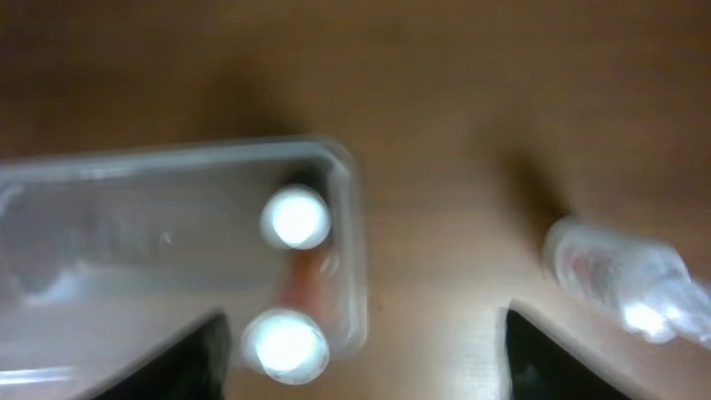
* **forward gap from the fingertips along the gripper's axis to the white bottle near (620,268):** 13.2 cm
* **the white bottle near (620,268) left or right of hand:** right
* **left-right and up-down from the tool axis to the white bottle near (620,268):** 18.3 cm right and 7.4 cm down
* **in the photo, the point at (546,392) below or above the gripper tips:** below
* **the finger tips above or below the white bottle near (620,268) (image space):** below
